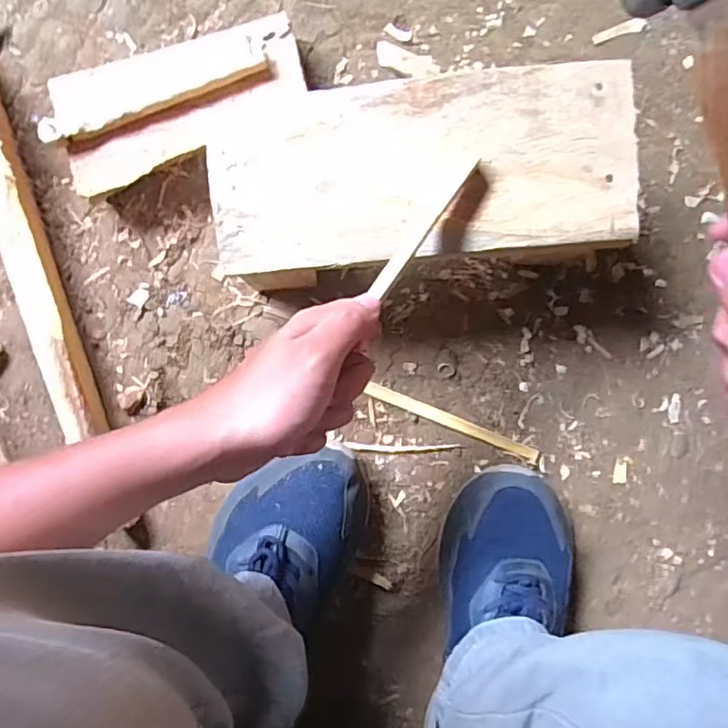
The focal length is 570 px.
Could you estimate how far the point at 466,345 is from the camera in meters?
0.505

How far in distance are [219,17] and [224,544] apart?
17.28 inches

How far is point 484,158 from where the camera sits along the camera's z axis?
367 mm

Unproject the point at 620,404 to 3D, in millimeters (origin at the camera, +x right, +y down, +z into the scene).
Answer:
(228, 36, 511)

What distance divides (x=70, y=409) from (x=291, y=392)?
10.71 inches

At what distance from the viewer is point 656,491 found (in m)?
0.514

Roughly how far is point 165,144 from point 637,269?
1.332 feet

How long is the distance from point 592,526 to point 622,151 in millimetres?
322

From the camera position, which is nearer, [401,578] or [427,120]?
[427,120]

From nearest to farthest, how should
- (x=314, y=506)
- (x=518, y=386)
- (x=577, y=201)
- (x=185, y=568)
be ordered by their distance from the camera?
1. (x=185, y=568)
2. (x=577, y=201)
3. (x=314, y=506)
4. (x=518, y=386)

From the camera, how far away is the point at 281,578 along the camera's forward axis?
435 mm

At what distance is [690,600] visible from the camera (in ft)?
1.698

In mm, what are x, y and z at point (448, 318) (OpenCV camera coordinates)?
(73, -39, 500)

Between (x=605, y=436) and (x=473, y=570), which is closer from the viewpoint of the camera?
(x=473, y=570)

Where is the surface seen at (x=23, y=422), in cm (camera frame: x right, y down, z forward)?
(-30.0, 5.1, 50.6)

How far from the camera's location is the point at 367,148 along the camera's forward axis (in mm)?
366

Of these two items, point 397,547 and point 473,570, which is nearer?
point 473,570

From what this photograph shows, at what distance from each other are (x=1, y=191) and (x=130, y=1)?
0.192 meters

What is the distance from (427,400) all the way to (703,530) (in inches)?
10.84

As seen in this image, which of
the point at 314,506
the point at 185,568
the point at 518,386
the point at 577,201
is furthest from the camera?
the point at 518,386

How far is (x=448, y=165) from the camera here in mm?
366

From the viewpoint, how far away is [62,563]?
0.732 feet

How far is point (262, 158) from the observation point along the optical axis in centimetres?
37.1
